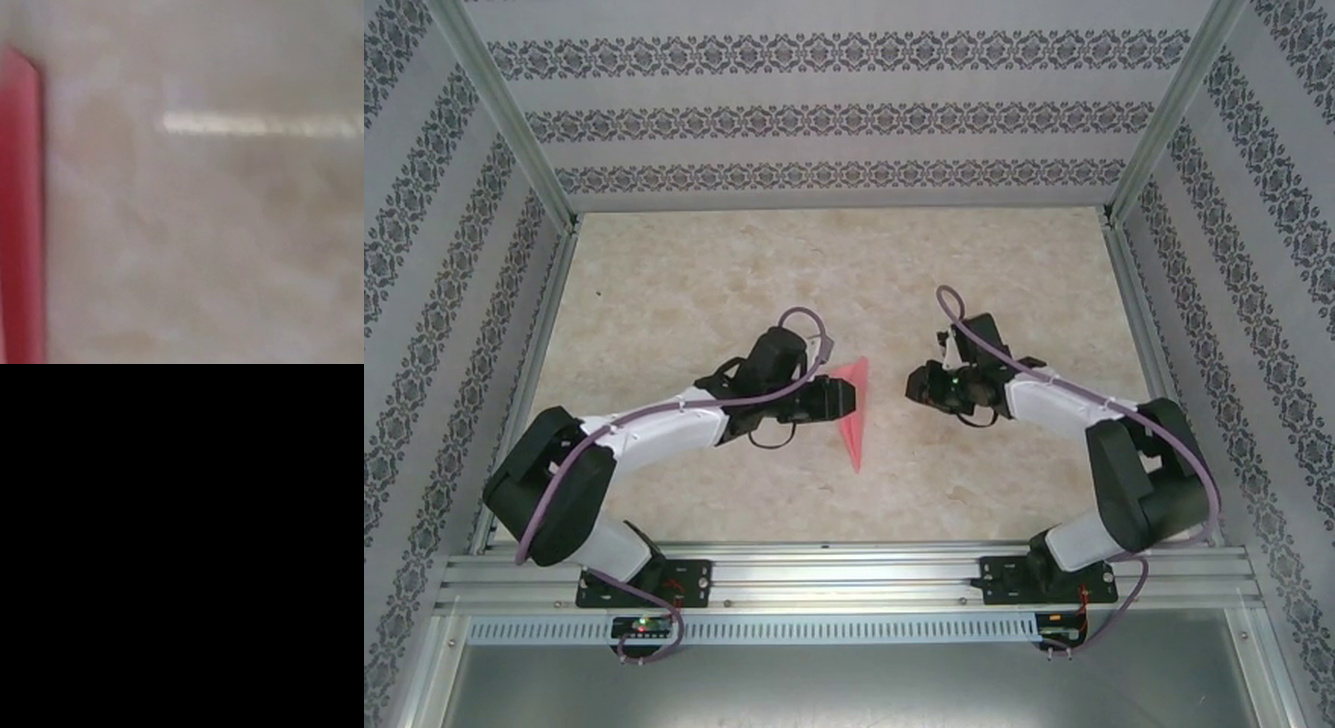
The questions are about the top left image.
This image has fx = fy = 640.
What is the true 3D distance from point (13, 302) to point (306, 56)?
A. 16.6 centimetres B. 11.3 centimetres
B. 11.3 centimetres

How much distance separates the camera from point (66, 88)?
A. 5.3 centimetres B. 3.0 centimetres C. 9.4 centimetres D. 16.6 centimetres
D. 16.6 centimetres

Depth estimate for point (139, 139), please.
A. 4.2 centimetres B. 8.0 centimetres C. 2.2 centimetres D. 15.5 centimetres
D. 15.5 centimetres

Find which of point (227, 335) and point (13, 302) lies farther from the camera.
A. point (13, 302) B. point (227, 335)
A. point (13, 302)

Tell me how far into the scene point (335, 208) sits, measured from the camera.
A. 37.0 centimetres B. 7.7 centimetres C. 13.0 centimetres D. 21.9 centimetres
C. 13.0 centimetres

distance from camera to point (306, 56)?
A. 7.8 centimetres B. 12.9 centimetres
B. 12.9 centimetres

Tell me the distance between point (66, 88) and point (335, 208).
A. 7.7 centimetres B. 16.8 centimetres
A. 7.7 centimetres

